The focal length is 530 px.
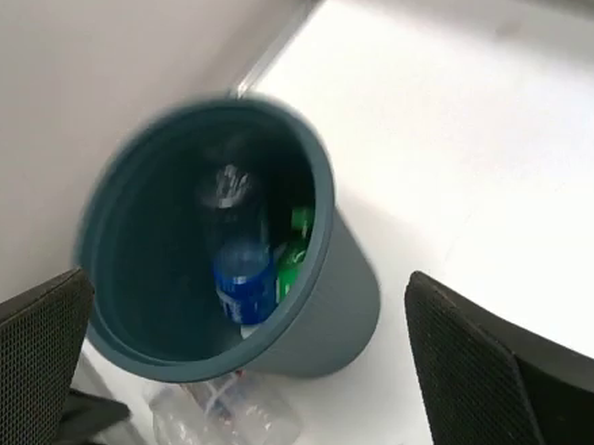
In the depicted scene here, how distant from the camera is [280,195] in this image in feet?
1.697

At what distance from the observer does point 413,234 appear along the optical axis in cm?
58.5

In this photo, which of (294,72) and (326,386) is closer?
(326,386)

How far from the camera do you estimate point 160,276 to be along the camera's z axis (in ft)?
1.653

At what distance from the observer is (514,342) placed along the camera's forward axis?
97 mm

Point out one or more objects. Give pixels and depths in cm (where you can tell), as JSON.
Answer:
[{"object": "green bottle", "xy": [292, 259]}, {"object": "blue-label bottle", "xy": [241, 286], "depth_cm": 51.1}]

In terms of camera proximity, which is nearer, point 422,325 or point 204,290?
point 422,325

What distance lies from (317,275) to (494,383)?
0.826ft

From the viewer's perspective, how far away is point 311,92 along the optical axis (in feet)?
2.361

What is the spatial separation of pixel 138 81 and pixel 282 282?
36.8 cm

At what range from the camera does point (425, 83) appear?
65.0cm

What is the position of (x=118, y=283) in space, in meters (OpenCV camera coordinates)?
(-0.156, 0.053, 0.455)

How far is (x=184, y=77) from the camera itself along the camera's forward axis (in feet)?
2.526

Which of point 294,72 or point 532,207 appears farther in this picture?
point 294,72

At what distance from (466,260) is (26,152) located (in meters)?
0.545

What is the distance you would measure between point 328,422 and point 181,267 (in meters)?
0.219

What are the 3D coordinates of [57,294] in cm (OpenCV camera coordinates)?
(-5.8, 1.7, 12.5)

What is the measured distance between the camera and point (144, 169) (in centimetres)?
47.2
